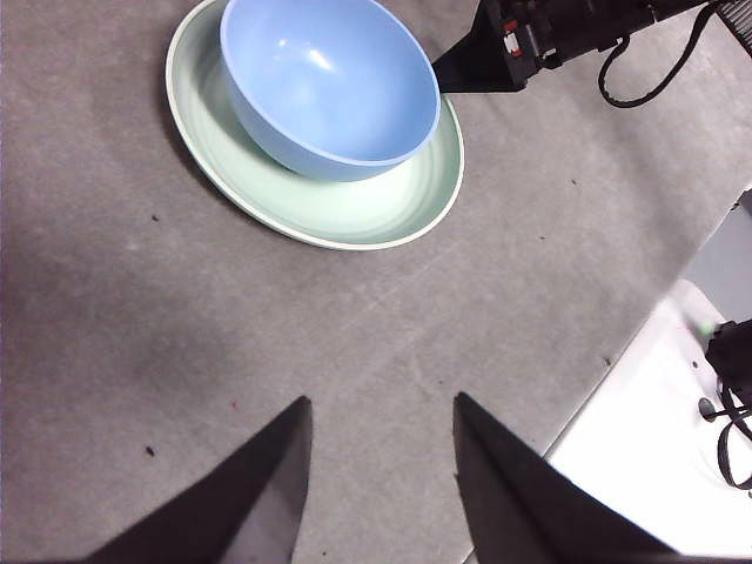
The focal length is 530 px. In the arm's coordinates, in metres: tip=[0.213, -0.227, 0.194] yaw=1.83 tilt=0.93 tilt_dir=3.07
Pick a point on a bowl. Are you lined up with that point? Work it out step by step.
Bowl: at (330, 86)
Where the gripper would land, going straight down: (245, 500)
Error right in the picture ≈ 0.022 m
Error up in the picture ≈ 0.275 m
Picture right, in the arm's axes = (cos(yaw), sin(yaw)) = (cos(1.83), sin(1.83)) = (-0.256, 0.967)
Picture up, in the arm's axes = (-sin(yaw), cos(yaw)) = (-0.967, -0.256)
Move = error right * picture right + error up * picture up = 0.022 * (-0.256, 0.967) + 0.275 * (-0.967, -0.256) = (-0.272, -0.049) m
Target = tip + move = (0.213, -0.227) + (-0.272, -0.049) = (-0.059, -0.276) m
Distance to move = sqrt((-0.272)^2 + (-0.049)^2) = 0.276 m
Lined up (within 0.02 m)? 0.276 >= 0.02, so no
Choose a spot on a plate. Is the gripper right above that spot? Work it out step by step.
Plate: at (354, 206)
Where the gripper would land, going straight down: (245, 500)
Error right in the picture ≈ 0.047 m
Error up in the picture ≈ 0.184 m
Picture right, in the arm's axes = (cos(yaw), sin(yaw)) = (cos(1.83), sin(1.83)) = (-0.256, 0.967)
Picture up, in the arm's axes = (-sin(yaw), cos(yaw)) = (-0.967, -0.256)
Move = error right * picture right + error up * picture up = 0.047 * (-0.256, 0.967) + 0.184 * (-0.967, -0.256) = (-0.190, -0.002) m
Target = tip + move = (0.213, -0.227) + (-0.190, -0.002) = (0.023, -0.229) m
Distance to move = sqrt((-0.190)^2 + (-0.002)^2) = 0.190 m
Lined up (within 0.02 m)? 0.190 >= 0.02, so no
